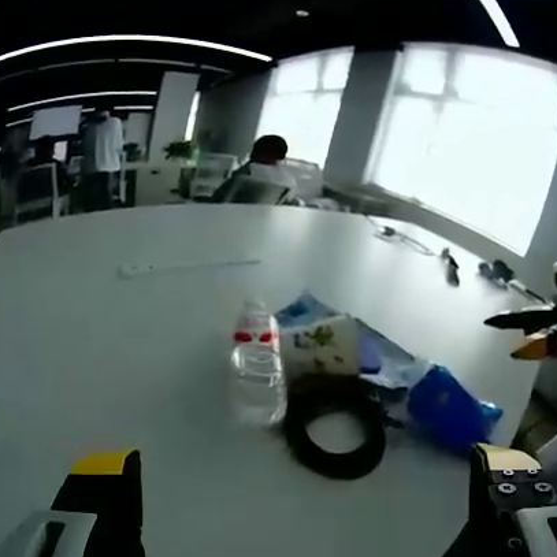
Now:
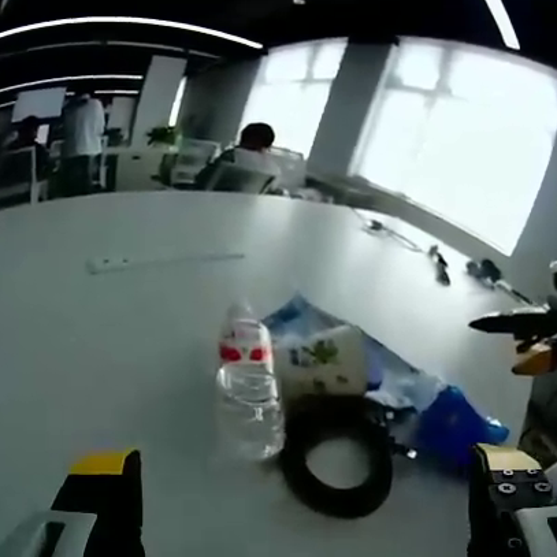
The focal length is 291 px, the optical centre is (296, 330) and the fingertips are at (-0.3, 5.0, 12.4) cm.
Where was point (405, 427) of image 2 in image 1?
[400, 405]
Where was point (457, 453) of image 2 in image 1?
[449, 429]
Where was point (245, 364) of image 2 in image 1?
[255, 345]
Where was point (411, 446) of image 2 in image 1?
[404, 422]
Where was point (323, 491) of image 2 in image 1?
[322, 456]
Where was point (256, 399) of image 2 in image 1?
[264, 371]
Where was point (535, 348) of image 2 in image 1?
[532, 336]
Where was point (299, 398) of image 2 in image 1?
[301, 377]
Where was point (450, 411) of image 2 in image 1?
[440, 390]
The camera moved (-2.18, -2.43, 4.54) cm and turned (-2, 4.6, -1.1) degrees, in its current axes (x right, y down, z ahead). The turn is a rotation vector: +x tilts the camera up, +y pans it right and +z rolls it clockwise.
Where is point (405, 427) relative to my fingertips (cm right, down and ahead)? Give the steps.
In image 1: (400, 405)
Lens distortion: too large to triangulate
Depth ≈ 27.5 cm
Right of the camera ≈ 11.3 cm
Down from the camera ≈ 10.1 cm
From the fingertips = (right, down, depth) - fingertips = (11.3, 10.1, 27.5) - (-0.3, 5.0, 12.4) = (11.6, 5.1, 15.1) cm
Between the fingers? no
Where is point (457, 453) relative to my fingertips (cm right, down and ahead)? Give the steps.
In image 1: (449, 429)
Lens distortion: too large to triangulate
Depth ≈ 24.7 cm
Right of the camera ≈ 16.6 cm
Down from the camera ≈ 12.7 cm
From the fingertips = (right, down, depth) - fingertips = (16.6, 12.7, 24.7) - (-0.3, 5.0, 12.4) = (16.9, 7.7, 12.3) cm
Between the fingers? no
